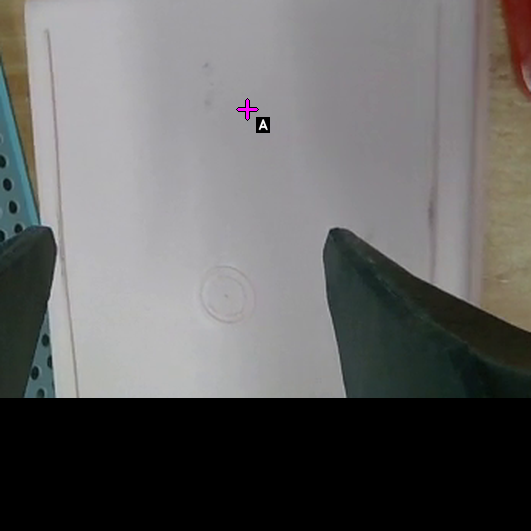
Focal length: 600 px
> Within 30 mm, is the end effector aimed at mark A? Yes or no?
no
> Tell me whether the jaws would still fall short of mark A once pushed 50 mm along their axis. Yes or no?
yes
